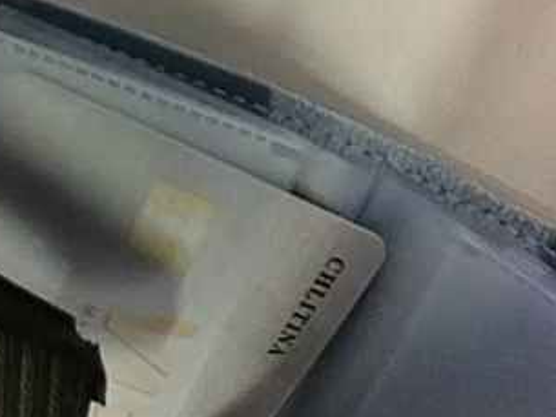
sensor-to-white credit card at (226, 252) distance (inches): 3
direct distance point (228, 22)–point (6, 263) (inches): 2
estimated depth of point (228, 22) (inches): 4
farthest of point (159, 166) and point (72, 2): point (72, 2)
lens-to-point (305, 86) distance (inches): 4
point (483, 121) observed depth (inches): 3
